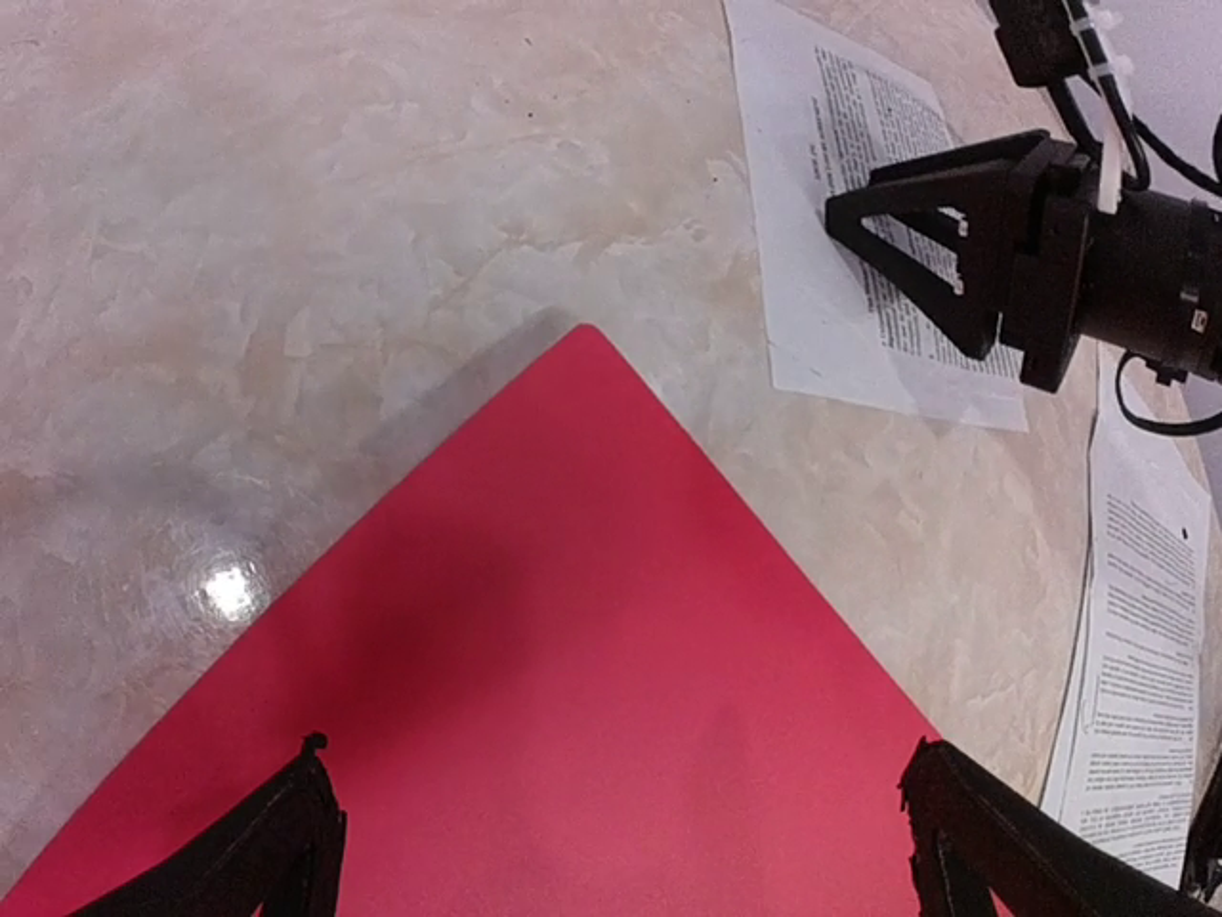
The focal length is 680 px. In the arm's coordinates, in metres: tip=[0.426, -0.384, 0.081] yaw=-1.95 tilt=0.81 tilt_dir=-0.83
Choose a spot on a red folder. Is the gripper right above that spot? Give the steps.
Red folder: pixel (592, 705)
Going straight down, the gripper lands at: (511, 738)
Offset right in the image ≈ 0.021 m
Offset up in the image ≈ 0.006 m
Image right, in the arm's axes = (cos(yaw), sin(yaw)) = (cos(-1.95), sin(-1.95)) = (-0.370, -0.929)
Image up, in the arm's axes = (-sin(yaw), cos(yaw)) = (0.929, -0.370)
Move = offset right × image right + offset up × image up = 0.021 × (-0.370, -0.929) + 0.006 × (0.929, -0.370) = (-0.002, -0.022) m
New position = tip + move = (0.426, -0.384) + (-0.002, -0.022) = (0.424, -0.406) m
Distance to move = √((-0.002)² + (-0.022)²) = 0.022 m
Lined up (within 0.02 m)? 0.022 ≥ 0.02, so no
